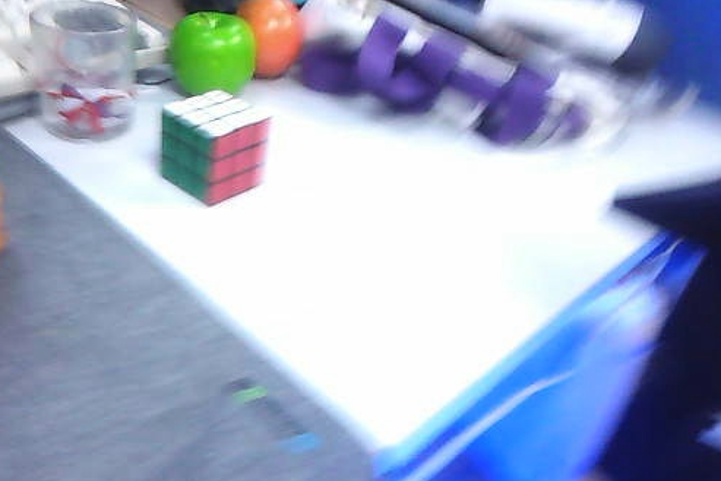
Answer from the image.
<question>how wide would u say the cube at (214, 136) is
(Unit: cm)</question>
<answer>7.4 centimeters</answer>
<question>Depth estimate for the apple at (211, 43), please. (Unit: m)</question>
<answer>0.578 meters</answer>
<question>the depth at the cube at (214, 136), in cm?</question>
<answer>44.0 centimeters</answer>
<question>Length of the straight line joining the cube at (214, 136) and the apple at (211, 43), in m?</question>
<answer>0.172 meters</answer>
